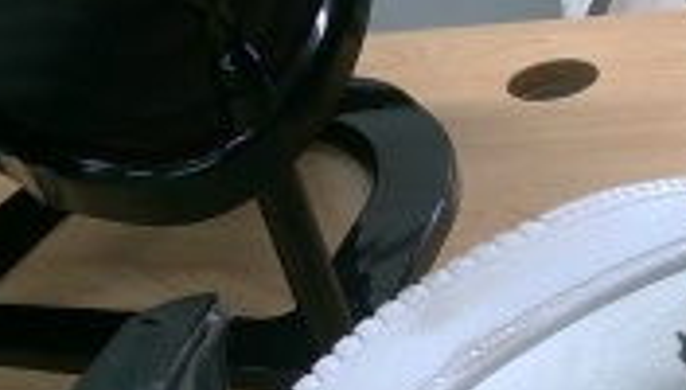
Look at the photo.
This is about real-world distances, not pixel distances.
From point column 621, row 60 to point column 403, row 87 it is 4.8 inches.
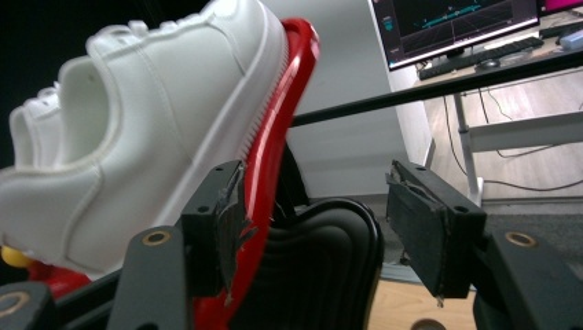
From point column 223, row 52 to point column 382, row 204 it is 71.7 inches.
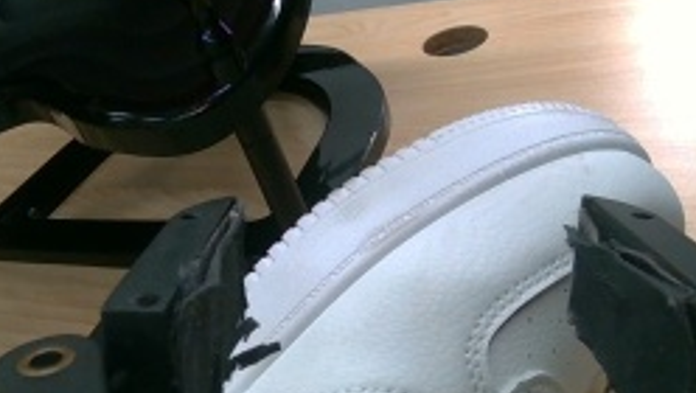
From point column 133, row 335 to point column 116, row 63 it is 9.5 inches.
